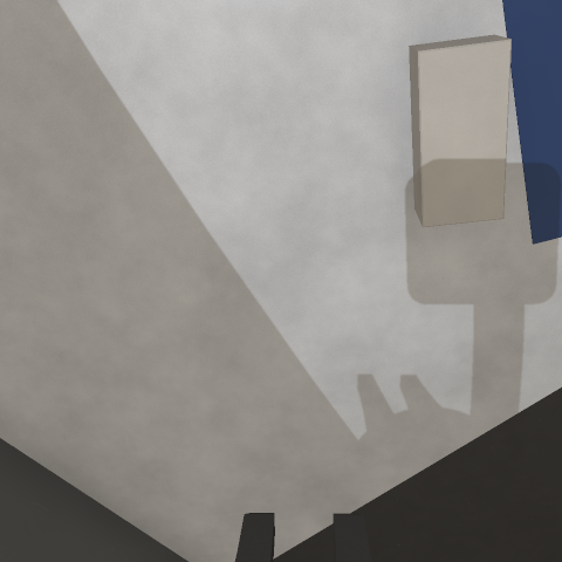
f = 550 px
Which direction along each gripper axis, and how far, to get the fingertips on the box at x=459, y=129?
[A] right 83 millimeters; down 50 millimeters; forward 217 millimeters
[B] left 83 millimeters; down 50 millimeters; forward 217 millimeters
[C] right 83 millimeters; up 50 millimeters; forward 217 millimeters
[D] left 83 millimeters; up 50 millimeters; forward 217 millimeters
C

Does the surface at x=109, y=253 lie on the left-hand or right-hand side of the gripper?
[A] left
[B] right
A

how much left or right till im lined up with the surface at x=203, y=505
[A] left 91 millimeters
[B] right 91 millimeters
A

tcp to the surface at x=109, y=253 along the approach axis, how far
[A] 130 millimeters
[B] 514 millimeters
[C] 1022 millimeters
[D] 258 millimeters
D

